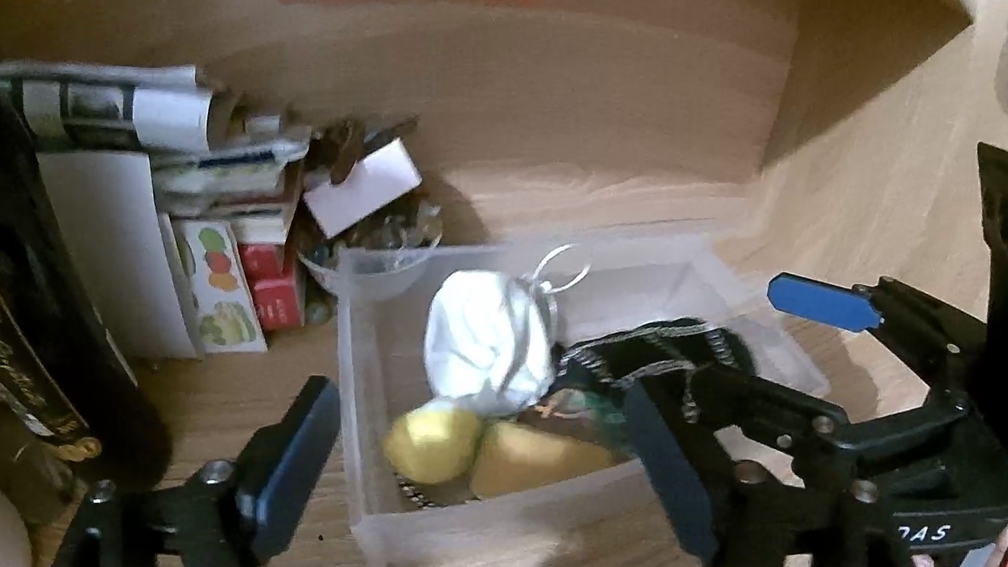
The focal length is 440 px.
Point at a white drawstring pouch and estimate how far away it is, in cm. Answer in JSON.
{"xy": [489, 335], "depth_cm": 22.4}
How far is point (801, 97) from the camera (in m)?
0.379
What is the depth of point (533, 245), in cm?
27.1
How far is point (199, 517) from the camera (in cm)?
5.6
